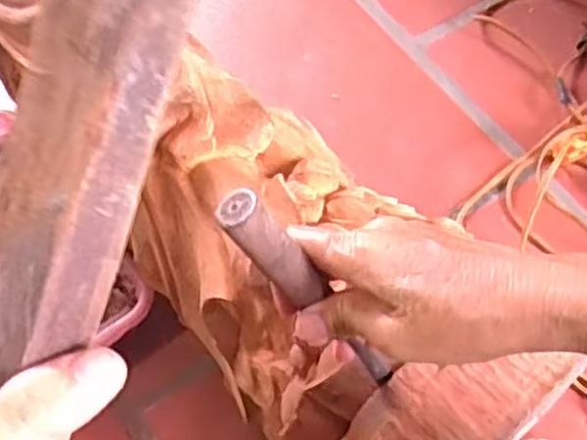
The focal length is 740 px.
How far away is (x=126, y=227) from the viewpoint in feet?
0.756

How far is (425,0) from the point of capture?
98.1 cm

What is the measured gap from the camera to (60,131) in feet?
0.717

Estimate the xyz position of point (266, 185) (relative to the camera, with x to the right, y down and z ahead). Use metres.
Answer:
(-0.020, -0.026, 0.542)

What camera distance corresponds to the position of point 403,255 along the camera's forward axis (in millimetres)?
322

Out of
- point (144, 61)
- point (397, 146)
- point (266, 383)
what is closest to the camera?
point (144, 61)

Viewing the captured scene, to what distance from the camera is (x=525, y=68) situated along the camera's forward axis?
0.901 metres

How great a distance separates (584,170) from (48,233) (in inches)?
28.93

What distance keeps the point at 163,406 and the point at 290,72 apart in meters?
0.439

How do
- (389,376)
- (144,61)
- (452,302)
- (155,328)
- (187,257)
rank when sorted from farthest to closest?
(155,328)
(187,257)
(389,376)
(452,302)
(144,61)

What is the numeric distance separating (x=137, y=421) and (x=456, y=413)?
397mm

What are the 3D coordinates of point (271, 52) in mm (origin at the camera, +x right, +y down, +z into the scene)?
(-28, -214, 939)

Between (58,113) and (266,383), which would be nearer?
(58,113)

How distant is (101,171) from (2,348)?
0.064 metres

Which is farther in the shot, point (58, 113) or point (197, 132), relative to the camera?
point (197, 132)

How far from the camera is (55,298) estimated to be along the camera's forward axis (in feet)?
0.732

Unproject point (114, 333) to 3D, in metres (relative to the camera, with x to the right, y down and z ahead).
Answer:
(-0.164, 0.104, 0.670)

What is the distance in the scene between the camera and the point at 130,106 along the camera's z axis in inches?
8.56

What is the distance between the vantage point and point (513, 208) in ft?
2.666

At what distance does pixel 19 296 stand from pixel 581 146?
2.291 ft

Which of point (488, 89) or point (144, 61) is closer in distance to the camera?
point (144, 61)

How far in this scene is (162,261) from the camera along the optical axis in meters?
0.583

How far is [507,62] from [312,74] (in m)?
0.242
